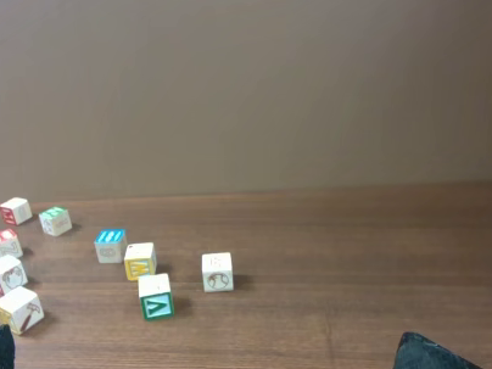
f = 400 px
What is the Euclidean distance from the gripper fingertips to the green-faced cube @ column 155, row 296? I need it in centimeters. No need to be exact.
Estimated at 28 cm.
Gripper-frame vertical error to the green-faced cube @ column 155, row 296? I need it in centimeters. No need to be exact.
The gripper's vertical error to the green-faced cube @ column 155, row 296, expressed in its own frame, is 16 cm down.
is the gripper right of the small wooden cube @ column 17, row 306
Yes.
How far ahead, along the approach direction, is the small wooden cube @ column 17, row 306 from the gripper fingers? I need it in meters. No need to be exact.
Estimated 0.22 m.
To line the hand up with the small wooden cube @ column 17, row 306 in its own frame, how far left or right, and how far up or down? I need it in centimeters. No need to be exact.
You'd move 18 cm to the left and 17 cm down.
